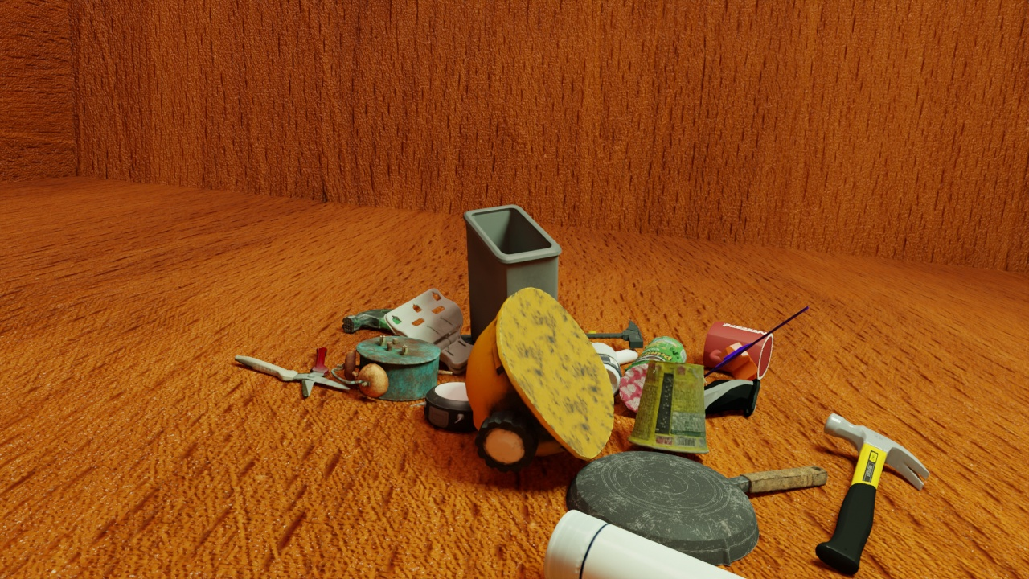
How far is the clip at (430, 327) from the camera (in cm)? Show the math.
Edges: (386, 313), (466, 366)
Real span across the view ≈ 15.4 cm
Apparent span = √((466 − 386)² + (366 − 313)²) = 96 px
Focal length ≈ 740 px
Depth = focal length × real span / apparent span = 740 × 15.4 / 96 = 118.7 cm
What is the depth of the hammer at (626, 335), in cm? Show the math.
Edges: (463, 335), (641, 335)
Real span across the view ≈ 32.2 cm
Apparent span = 641 − 463 = 178 px
Depth = focal length × real span / apparent span = 740 × 32.2 / 178 = 133.9 cm
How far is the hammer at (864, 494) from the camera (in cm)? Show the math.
Edges: (887, 437), (822, 561)
Real span across the view ≈ 15.8 cm
Apparent span = √((887 − 822)² + (561 − 437)²) = 140 px
Depth = focal length × real span / apparent span = 740 × 15.8 / 140 = 83.5 cm
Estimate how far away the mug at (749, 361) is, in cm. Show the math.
Edges: (704, 344), (771, 359)
Real span across the view ≈ 11.9 cm
Apparent span = √((771 − 704)² + (359 − 344)²) = 69 px
Depth = focal length × real span / apparent span = 740 × 11.9 / 69 = 127.6 cm
